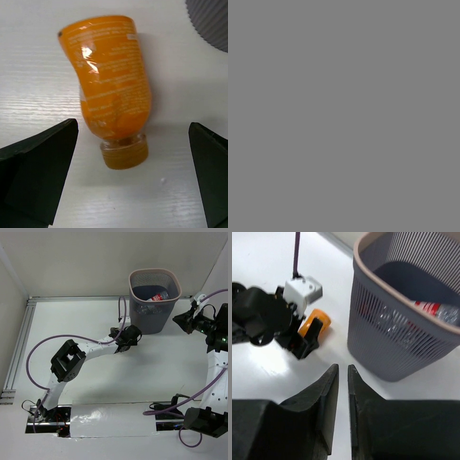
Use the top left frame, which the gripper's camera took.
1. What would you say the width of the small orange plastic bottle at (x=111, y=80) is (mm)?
55 mm
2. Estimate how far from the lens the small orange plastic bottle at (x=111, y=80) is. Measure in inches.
5.6 in
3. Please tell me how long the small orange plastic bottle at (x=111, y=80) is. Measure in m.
0.115 m
